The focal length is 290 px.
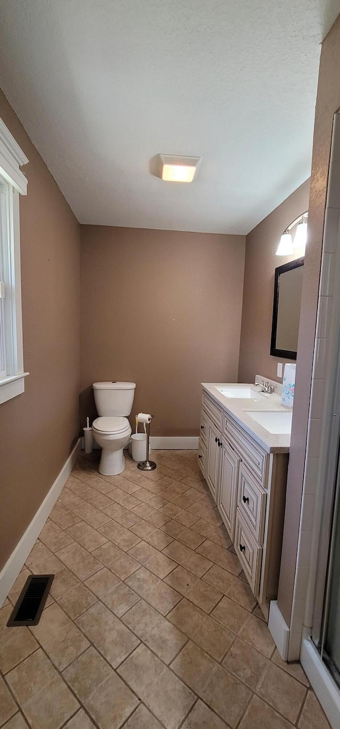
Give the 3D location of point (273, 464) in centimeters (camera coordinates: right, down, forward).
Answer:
(44, 42, 124)

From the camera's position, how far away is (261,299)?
8.75 ft

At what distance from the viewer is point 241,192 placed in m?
2.17

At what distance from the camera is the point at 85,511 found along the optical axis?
2102mm

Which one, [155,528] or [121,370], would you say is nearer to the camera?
[155,528]

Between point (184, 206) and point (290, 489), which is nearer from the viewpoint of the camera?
point (290, 489)

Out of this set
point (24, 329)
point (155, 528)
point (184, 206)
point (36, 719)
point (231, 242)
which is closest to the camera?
point (36, 719)

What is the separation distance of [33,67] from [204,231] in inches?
80.2

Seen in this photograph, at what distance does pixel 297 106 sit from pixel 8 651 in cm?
263

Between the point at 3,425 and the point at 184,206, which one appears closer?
the point at 3,425

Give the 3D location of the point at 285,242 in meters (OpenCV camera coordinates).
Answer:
(0.80, -0.85, 2.05)

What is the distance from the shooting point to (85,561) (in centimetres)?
165

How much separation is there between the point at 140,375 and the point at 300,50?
254 centimetres

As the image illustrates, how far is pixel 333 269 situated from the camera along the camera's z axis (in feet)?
3.33

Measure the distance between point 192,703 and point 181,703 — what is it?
37 millimetres

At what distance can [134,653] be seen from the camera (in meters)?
1.18

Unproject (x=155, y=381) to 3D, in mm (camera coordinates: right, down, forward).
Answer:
(-151, 180, 3156)

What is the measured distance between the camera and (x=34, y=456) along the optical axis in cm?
176

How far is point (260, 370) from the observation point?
2.63 meters

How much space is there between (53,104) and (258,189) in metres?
1.40

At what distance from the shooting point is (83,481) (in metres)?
2.53

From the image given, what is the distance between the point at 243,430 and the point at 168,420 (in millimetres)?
1690

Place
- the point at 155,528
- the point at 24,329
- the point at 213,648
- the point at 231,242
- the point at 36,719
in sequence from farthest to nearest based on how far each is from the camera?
1. the point at 231,242
2. the point at 155,528
3. the point at 24,329
4. the point at 213,648
5. the point at 36,719
